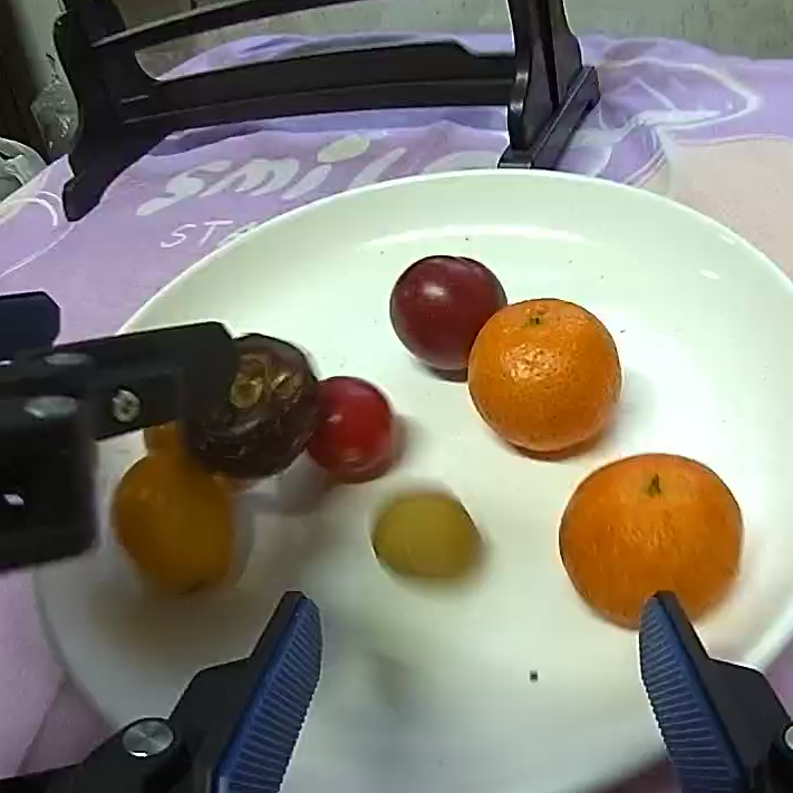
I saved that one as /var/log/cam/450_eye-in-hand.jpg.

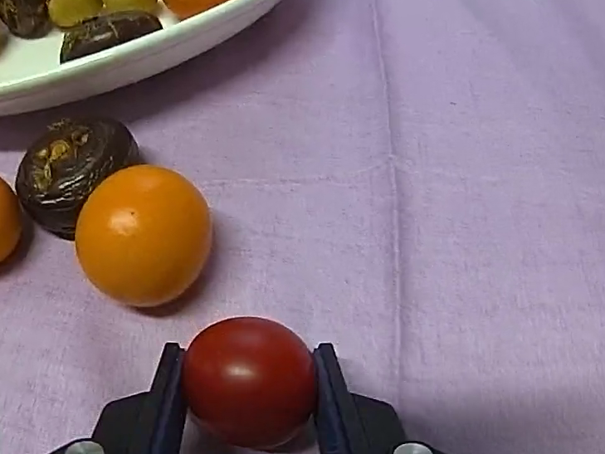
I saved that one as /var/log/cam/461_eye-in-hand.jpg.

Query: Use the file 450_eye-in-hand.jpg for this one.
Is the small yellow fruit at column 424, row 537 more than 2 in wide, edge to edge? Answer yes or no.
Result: No
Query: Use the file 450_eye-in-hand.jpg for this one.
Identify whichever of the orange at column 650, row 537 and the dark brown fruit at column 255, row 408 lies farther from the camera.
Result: The dark brown fruit, by depth.
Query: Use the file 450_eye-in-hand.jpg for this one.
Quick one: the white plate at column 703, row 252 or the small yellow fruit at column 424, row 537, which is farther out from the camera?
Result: That would be the white plate.
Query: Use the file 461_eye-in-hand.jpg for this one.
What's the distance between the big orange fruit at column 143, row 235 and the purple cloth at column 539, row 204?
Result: I get 4.8 in.
